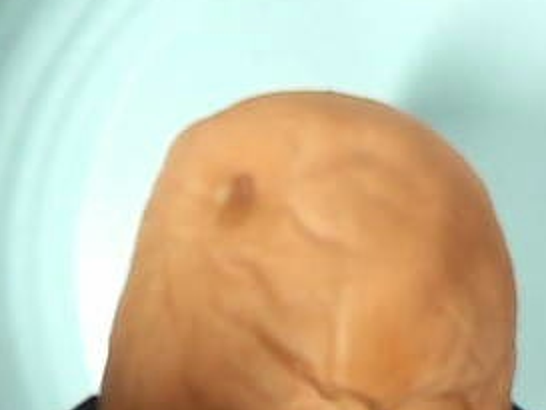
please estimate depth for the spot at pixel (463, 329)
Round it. 10 centimeters
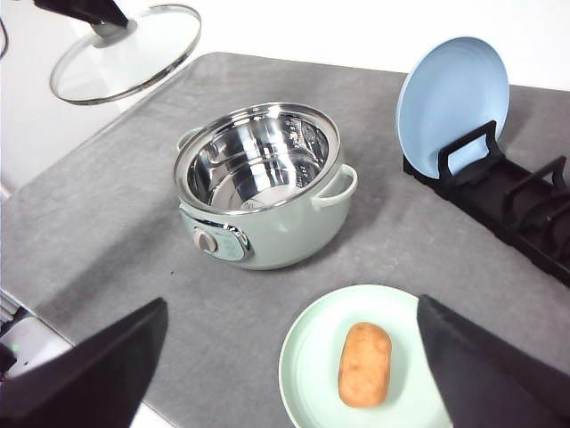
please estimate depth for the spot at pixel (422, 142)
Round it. 60 centimeters
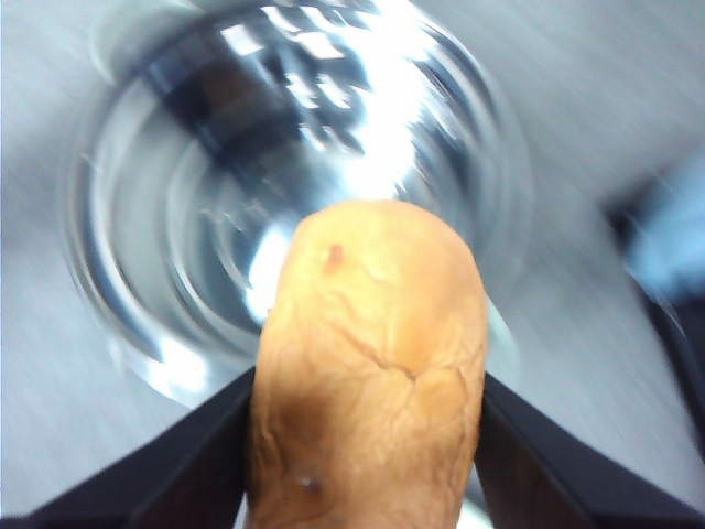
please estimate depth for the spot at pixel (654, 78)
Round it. 40 centimeters
